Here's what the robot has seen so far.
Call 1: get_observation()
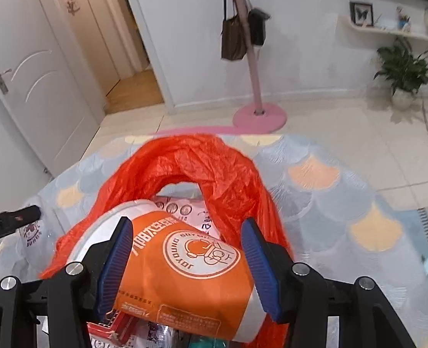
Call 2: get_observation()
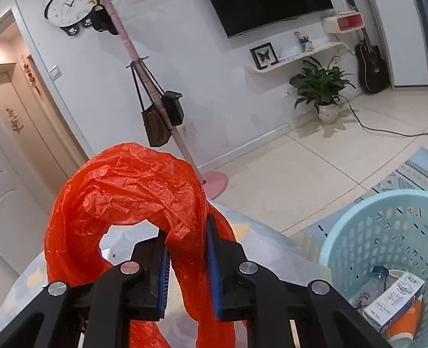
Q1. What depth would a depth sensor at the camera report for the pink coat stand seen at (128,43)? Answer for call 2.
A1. 1.18 m

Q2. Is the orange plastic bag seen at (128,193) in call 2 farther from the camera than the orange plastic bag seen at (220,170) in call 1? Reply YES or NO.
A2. NO

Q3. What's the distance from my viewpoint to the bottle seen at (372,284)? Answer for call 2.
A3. 0.35 m

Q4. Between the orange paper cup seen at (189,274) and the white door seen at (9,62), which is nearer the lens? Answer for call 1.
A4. The orange paper cup

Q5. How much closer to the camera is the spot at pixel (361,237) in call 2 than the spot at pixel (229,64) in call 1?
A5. 1.16 m

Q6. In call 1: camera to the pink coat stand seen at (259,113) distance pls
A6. 1.53 m

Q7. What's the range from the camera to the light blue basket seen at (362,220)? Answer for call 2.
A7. 0.32 m

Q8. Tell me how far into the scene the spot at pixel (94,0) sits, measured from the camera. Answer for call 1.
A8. 2.04 m

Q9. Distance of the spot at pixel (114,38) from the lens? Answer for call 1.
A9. 2.45 m

